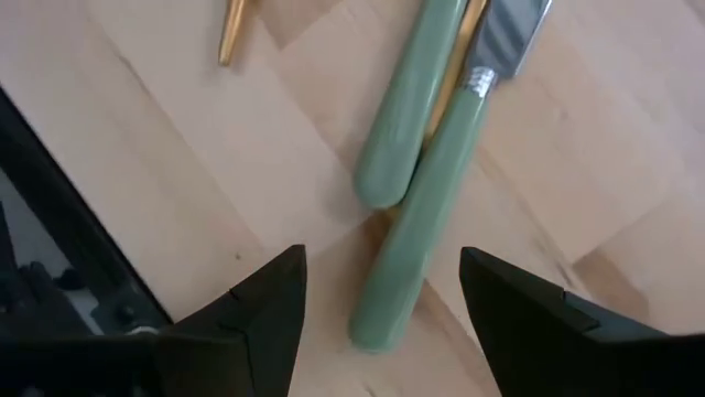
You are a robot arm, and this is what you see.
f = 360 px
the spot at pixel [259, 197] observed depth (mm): 139
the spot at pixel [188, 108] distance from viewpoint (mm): 140
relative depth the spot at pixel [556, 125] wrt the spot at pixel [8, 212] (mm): -23
